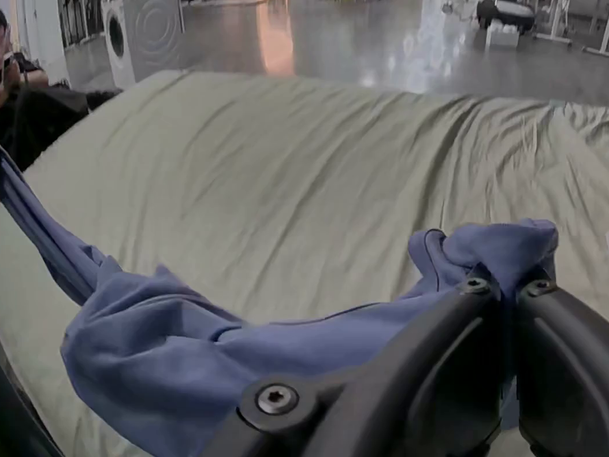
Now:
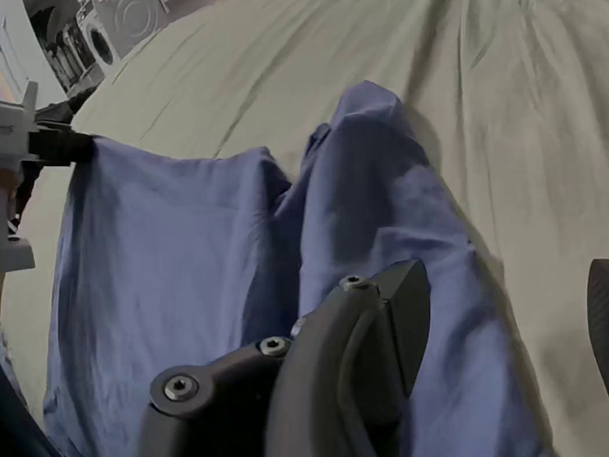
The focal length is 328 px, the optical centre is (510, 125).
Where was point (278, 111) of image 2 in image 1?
[319, 234]
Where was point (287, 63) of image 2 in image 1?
[322, 193]
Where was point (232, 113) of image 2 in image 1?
[281, 222]
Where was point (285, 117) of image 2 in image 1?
[325, 241]
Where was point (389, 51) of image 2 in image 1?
[395, 210]
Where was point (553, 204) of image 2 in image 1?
hidden
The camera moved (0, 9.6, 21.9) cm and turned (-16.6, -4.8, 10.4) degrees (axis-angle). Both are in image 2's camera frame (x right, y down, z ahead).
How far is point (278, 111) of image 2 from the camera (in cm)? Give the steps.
Match in image 1: (319, 234)
Lens distortion: too large to triangulate
Estimated depth ≈ 27.8 cm
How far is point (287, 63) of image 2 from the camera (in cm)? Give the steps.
Match in image 1: (322, 193)
Lens distortion: too large to triangulate
Estimated depth ≈ 34.1 cm
